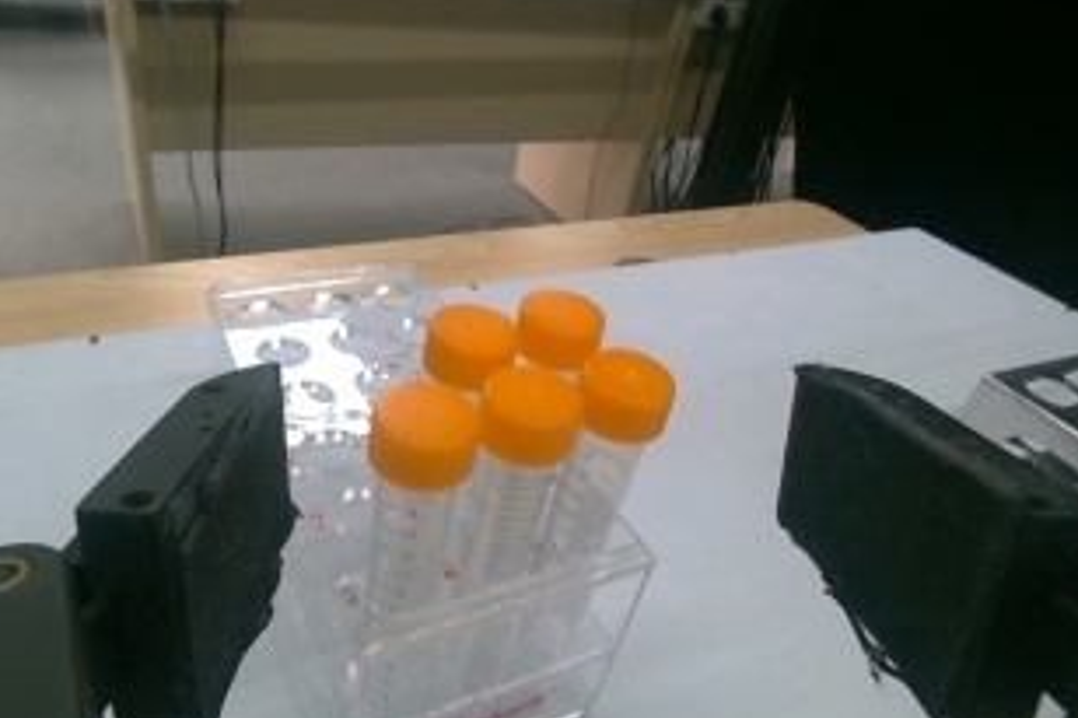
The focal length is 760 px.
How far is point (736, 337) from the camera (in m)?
0.422
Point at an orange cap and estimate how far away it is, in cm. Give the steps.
Pixel: (425, 418)
Opposite edges: (372, 436), (477, 436)
Size in the image = 477 − 372 = 105 px
Real size ≈ 1.9 cm
Depth = focal length × real size / size in the image = 760 × 1.9 / 105 = 13.8 cm
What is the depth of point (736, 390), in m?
0.380
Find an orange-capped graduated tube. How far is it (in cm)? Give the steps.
Pixel: (558, 320)
Opposite edges: (521, 316), (600, 343)
Size in the image = √((600 − 521)² + (343 − 316)²) = 83 px
Real size ≈ 1.9 cm
Depth = focal length × real size / size in the image = 760 × 1.9 / 83 = 17.4 cm
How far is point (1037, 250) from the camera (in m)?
1.031
